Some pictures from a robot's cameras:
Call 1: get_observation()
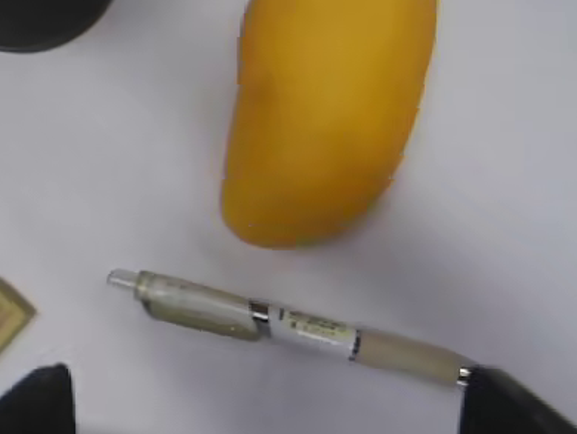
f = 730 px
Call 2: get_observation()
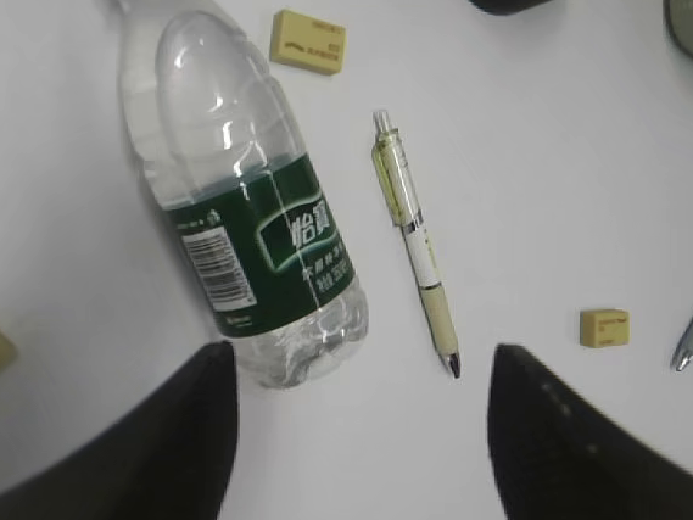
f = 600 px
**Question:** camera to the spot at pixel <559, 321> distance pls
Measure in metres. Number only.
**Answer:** 0.369

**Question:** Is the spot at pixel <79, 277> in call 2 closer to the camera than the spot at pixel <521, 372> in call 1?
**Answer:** yes

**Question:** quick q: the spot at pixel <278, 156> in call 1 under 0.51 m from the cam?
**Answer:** yes

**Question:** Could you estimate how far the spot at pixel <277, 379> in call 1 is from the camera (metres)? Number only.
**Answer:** 0.267

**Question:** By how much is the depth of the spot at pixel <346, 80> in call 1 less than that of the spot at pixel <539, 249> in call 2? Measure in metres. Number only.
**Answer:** 0.138

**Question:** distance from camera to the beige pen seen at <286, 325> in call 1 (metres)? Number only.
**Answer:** 0.260

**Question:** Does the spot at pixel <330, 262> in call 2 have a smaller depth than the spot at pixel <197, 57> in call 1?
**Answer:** yes

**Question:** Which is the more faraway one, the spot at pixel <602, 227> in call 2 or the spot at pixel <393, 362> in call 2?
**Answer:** spot at pixel <602, 227> in call 2

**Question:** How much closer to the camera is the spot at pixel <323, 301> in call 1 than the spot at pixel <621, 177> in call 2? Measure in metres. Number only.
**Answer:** 0.122

